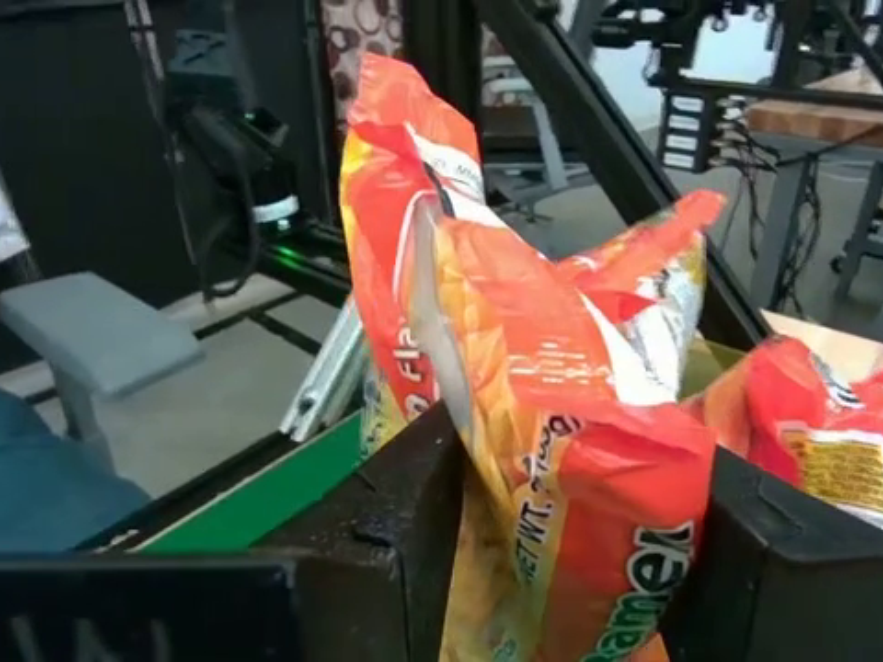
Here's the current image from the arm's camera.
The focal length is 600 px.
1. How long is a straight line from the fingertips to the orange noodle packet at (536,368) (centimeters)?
Around 3.3 centimeters.
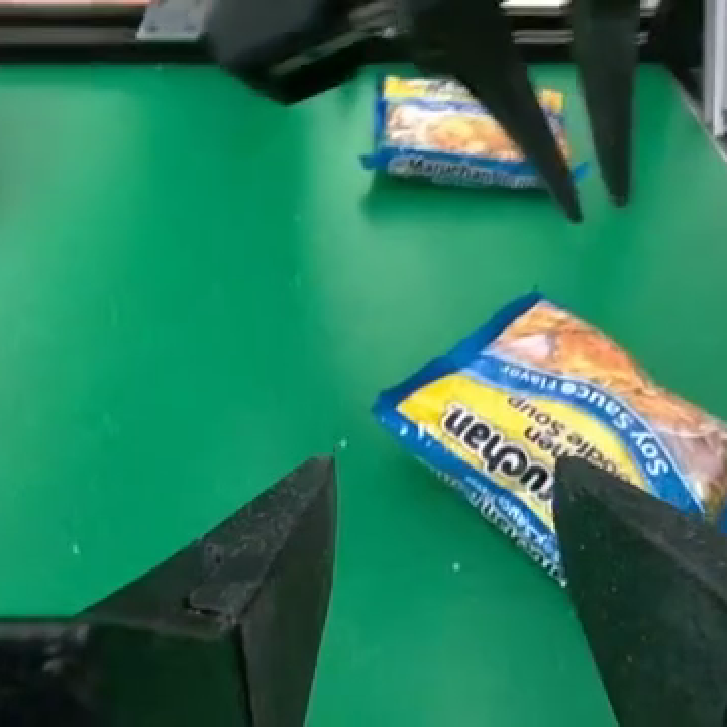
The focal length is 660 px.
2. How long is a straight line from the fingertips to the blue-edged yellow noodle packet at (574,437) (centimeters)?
Around 17.3 centimeters.
